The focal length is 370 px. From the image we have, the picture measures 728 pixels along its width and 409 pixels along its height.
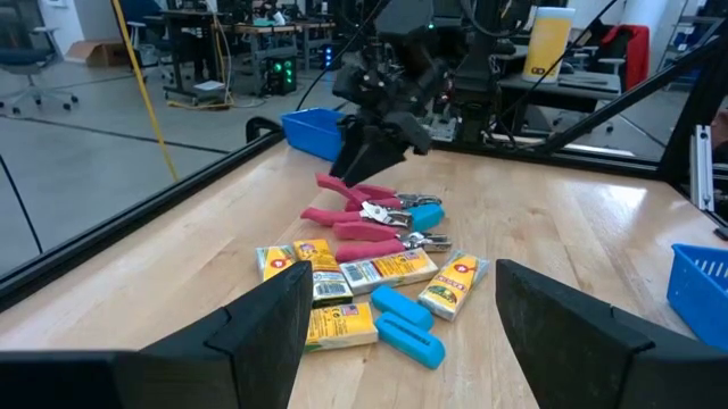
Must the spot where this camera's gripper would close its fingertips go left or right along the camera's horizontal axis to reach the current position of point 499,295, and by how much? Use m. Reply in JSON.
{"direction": "right", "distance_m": 0.027}

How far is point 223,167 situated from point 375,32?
303 mm

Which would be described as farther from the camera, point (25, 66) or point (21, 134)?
point (25, 66)

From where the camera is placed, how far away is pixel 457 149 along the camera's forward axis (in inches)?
28.24

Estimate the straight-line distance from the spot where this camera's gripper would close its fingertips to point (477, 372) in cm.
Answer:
20.6

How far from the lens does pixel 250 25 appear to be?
418.8 cm

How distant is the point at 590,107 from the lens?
1086 mm

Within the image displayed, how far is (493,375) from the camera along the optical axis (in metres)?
0.271

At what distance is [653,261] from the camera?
418 millimetres

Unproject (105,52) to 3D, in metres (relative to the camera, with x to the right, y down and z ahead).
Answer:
(-3.568, -2.121, 4.968)

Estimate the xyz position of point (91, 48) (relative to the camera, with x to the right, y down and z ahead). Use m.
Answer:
(-3.666, -2.132, 4.851)

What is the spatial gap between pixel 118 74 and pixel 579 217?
6207mm

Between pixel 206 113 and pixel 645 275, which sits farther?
pixel 206 113

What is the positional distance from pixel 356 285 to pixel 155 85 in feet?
17.778

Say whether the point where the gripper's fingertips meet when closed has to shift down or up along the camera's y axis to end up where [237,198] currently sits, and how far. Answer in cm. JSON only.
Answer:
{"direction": "up", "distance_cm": 3.3}

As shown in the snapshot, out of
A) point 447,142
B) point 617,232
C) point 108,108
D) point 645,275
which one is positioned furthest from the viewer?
point 108,108

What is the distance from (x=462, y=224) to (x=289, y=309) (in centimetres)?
41.1

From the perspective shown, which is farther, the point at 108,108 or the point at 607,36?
the point at 108,108

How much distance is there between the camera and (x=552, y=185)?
23.70 inches

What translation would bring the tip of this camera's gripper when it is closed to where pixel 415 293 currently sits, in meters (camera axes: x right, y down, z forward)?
(0.036, 0.062, 0.240)

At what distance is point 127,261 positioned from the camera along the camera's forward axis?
0.362 m

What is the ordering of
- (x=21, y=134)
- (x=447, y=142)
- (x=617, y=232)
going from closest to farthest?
(x=617, y=232), (x=447, y=142), (x=21, y=134)

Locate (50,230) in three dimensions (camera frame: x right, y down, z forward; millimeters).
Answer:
(-1613, 112, 1858)

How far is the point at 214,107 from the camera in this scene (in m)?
4.052

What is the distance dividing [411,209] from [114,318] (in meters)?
0.321

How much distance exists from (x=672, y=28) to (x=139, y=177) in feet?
19.886

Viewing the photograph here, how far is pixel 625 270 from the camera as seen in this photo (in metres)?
0.402
